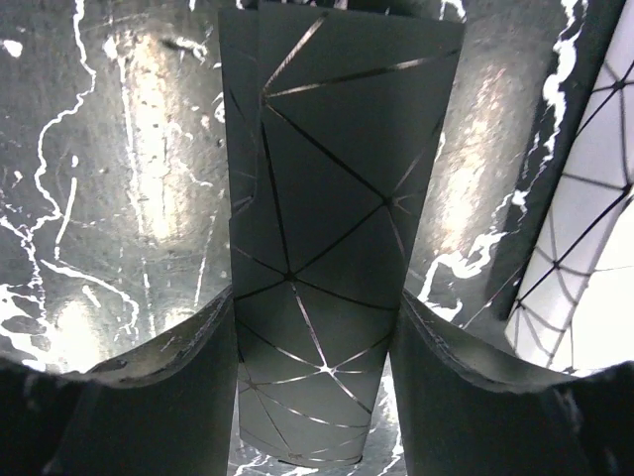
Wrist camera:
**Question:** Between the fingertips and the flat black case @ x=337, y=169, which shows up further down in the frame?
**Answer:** the fingertips

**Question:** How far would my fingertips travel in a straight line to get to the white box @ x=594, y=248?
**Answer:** 0.093 meters

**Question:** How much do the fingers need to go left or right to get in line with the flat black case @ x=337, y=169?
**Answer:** right by 0.006 meters

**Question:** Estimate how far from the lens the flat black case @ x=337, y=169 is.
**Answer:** 0.096 meters

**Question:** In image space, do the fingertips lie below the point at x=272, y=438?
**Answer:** no

